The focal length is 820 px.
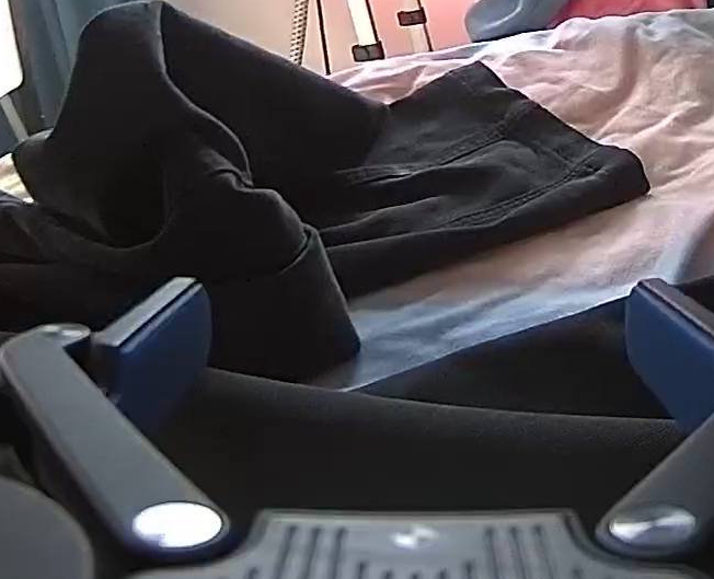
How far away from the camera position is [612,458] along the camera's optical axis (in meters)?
0.255

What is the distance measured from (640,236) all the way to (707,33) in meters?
0.298

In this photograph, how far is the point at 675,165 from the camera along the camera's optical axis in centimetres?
47.6

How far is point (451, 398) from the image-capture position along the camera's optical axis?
32.8cm

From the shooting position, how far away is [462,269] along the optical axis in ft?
1.480

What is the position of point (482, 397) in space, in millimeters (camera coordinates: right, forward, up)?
(49, 324, -44)

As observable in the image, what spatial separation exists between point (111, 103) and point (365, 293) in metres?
0.171

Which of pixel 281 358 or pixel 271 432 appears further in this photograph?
pixel 281 358

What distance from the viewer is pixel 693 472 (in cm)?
6.8

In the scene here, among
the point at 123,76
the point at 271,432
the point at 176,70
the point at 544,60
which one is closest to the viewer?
the point at 271,432

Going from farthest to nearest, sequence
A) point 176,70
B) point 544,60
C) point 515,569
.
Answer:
point 544,60 → point 176,70 → point 515,569

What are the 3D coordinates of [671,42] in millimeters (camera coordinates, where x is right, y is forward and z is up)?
(250, 590, 190)

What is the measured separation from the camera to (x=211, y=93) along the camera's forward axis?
0.446 meters

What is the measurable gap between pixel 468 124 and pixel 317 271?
0.246m

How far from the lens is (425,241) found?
0.455m

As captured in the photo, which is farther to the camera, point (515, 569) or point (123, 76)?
point (123, 76)

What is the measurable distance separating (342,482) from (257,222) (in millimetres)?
141

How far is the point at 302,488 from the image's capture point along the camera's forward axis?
28.5cm

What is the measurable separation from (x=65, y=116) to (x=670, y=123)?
0.383m

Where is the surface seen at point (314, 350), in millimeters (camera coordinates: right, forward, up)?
(-21, 401, -30)

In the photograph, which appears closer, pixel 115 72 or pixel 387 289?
pixel 115 72

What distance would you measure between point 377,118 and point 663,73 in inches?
8.58

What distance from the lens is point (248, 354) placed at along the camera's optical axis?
39.5cm
